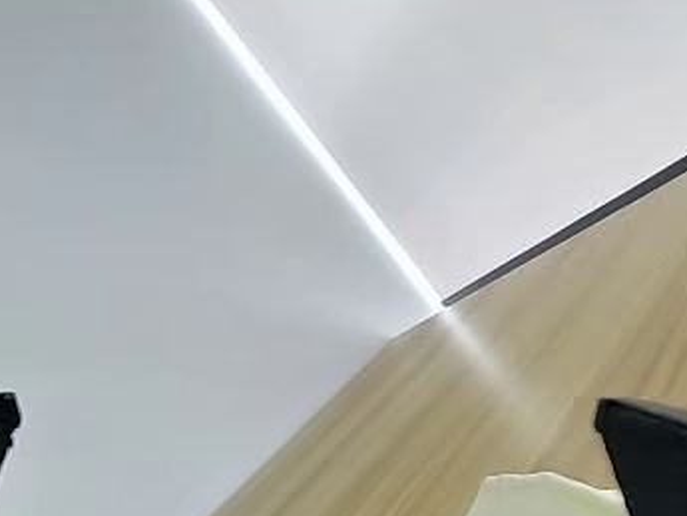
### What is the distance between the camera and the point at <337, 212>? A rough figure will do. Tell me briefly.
I'd estimate 0.95 meters.

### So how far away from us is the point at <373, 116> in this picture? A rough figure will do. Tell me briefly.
The point at <373, 116> sits about 0.92 meters away.

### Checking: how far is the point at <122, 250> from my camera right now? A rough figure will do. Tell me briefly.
The camera is 0.73 meters from the point at <122, 250>.

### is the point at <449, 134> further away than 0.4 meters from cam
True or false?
true

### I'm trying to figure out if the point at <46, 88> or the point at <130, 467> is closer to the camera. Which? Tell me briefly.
Closer: the point at <130, 467>

